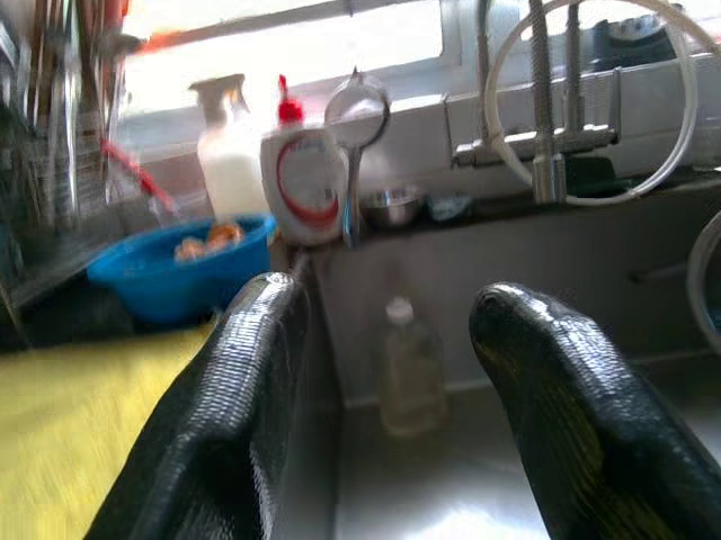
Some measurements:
The spot at (416, 143) has a depth from the camera of 54.6 centimeters.
Along the camera's viewing axis, the spot at (337, 21) is 53.2 centimeters out.
The spot at (85, 497) lies at roughly 19.1 centimeters from the camera.
Ranking the spot at (426, 116) and the spot at (96, 187) by depth, the farther comes out as the spot at (426, 116).
The z-distance from the camera to the spot at (314, 272) is 53.7 centimeters.
The spot at (116, 233) is at a depth of 58.6 centimeters.
A string stretched from the spot at (426, 116) to the spot at (96, 187) would measure 37.0 centimeters.
